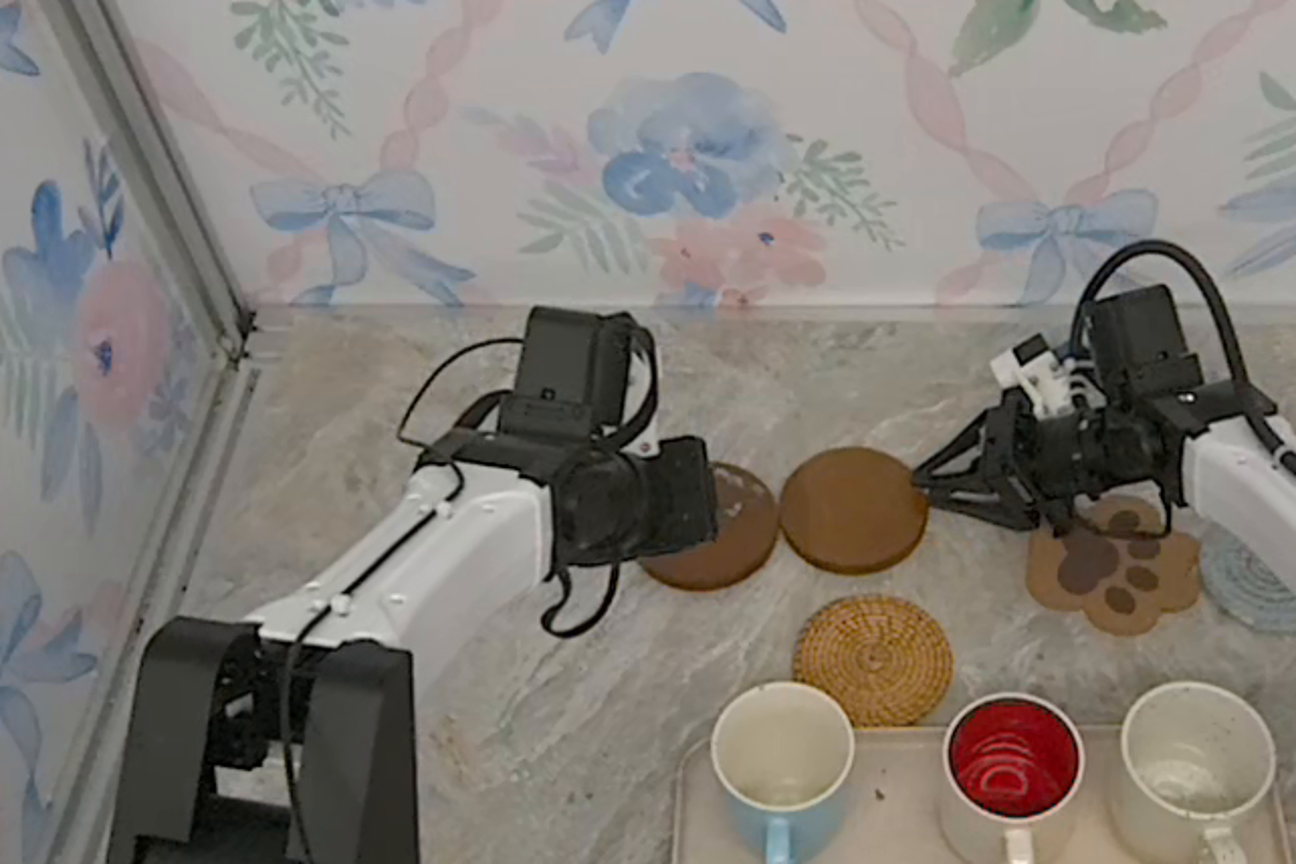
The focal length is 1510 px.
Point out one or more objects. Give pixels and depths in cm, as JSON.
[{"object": "rattan woven round coaster", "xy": [885, 661], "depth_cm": 102.2}, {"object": "red mug", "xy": [1012, 764], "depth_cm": 94.6}, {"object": "white mug", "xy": [1198, 756], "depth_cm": 93.5}]
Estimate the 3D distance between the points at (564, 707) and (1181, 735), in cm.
40.3
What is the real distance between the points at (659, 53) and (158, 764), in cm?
69.4
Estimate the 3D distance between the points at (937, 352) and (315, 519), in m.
0.491
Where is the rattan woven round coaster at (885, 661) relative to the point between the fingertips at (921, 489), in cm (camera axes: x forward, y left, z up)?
-8.7, 2.8, -11.5
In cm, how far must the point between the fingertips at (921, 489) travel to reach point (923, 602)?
9.4
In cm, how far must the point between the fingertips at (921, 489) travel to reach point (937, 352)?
15.0
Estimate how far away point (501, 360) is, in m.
1.203
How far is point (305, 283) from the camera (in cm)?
124.3
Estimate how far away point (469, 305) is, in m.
1.256
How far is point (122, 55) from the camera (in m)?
1.051
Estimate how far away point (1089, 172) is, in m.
1.162
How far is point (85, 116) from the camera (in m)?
1.065
